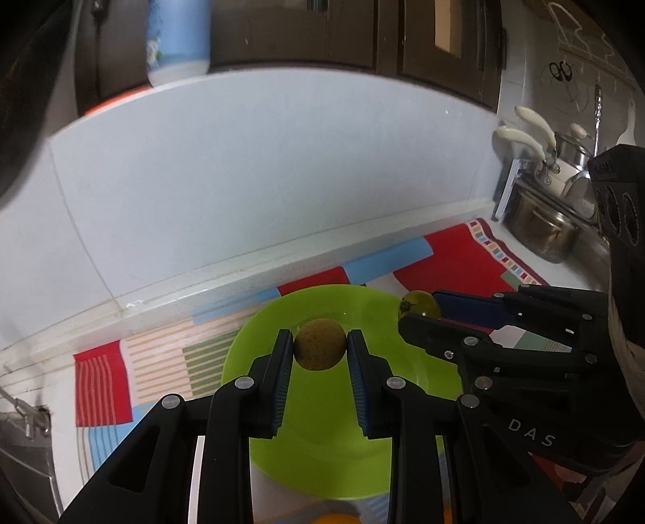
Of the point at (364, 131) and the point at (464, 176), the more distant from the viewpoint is the point at (464, 176).
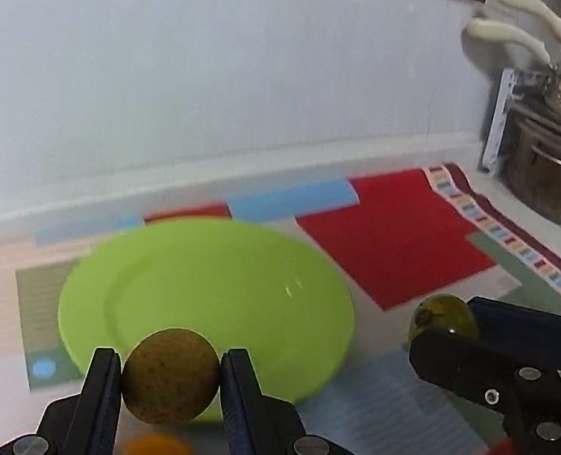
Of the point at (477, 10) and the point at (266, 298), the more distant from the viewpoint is the point at (477, 10).
